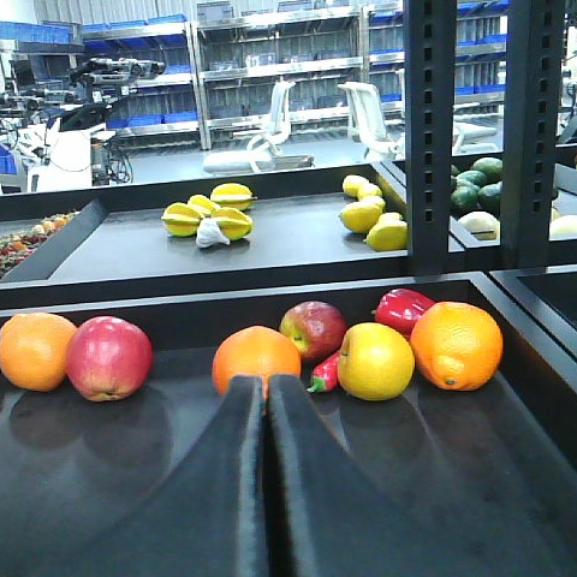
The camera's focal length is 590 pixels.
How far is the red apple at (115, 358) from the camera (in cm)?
64.5
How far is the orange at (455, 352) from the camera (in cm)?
63.7
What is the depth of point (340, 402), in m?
0.65
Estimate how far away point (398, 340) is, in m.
0.63
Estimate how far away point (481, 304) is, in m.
0.73
